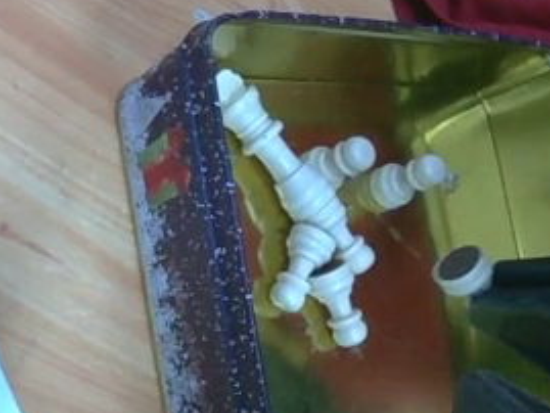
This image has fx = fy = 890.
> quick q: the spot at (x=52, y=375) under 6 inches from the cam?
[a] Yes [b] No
[b]
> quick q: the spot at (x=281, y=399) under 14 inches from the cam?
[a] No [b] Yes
[b]
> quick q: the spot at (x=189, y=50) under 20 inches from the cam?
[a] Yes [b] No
[a]
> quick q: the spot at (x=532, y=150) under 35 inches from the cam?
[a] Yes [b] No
[a]
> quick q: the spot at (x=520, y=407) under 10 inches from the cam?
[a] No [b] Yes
[b]
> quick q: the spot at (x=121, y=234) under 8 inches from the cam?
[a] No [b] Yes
[a]
